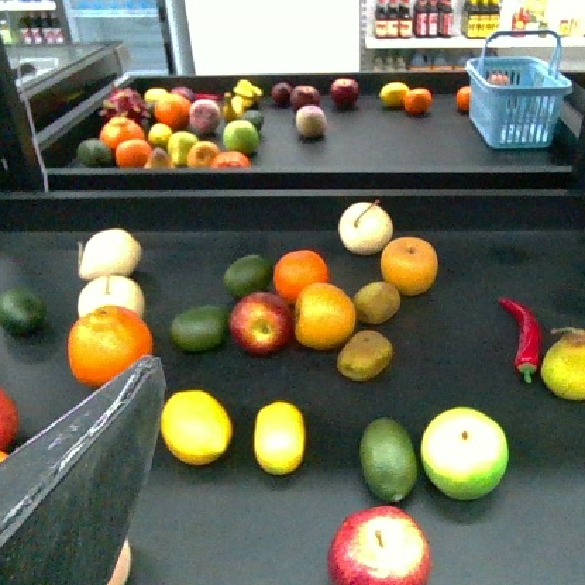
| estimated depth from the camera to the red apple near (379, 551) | 44.1 cm |
